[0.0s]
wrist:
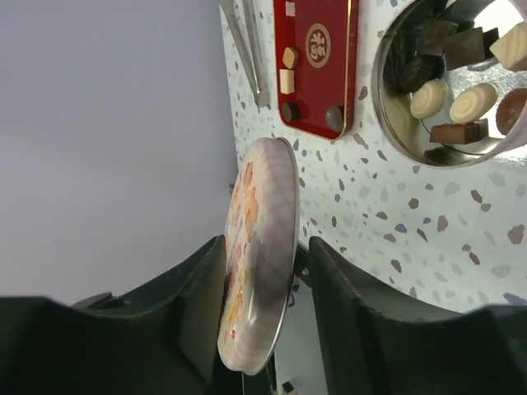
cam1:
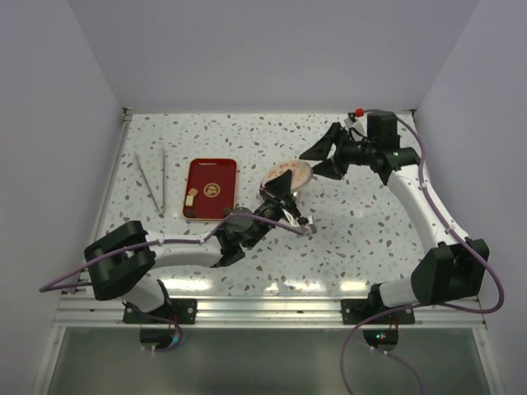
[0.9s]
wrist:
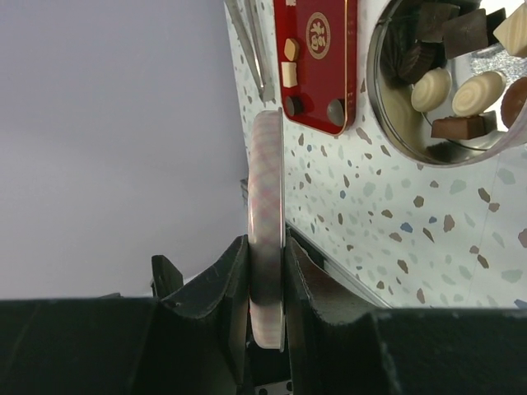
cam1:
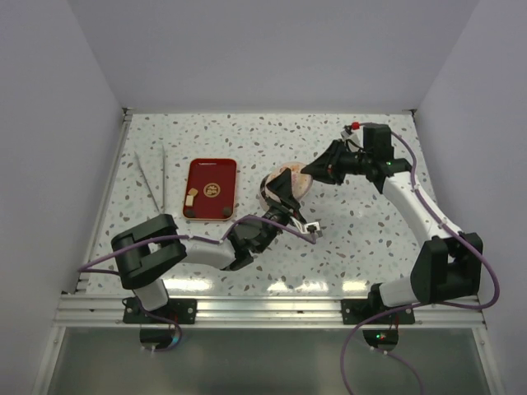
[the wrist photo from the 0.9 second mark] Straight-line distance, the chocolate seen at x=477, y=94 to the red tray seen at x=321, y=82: 237 millimeters.
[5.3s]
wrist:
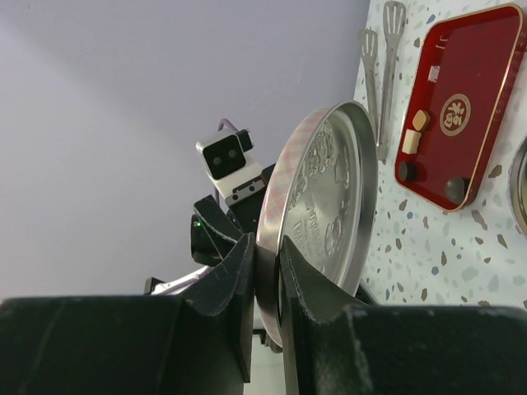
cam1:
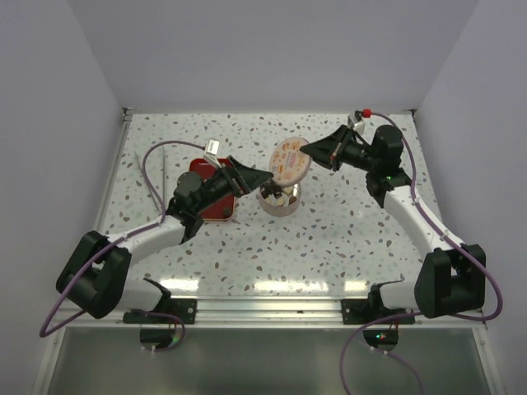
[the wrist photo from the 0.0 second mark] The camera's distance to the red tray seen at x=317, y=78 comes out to 462 millimeters.
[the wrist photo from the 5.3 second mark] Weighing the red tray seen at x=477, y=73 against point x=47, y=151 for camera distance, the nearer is the red tray seen at x=477, y=73.
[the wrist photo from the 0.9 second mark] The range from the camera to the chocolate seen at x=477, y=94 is 240 millimeters.
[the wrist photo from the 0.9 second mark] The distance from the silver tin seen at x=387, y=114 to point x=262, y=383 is 245 millimeters.
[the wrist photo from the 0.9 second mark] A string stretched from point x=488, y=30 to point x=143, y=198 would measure 750 millimeters.
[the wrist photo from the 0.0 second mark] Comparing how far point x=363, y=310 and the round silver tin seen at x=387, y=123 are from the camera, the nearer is point x=363, y=310.
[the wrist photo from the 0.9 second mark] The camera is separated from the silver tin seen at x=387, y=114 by 292 millimeters.
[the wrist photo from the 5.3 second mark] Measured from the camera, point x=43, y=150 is 728 millimeters away.
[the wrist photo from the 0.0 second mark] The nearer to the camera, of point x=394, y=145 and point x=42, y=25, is point x=394, y=145.
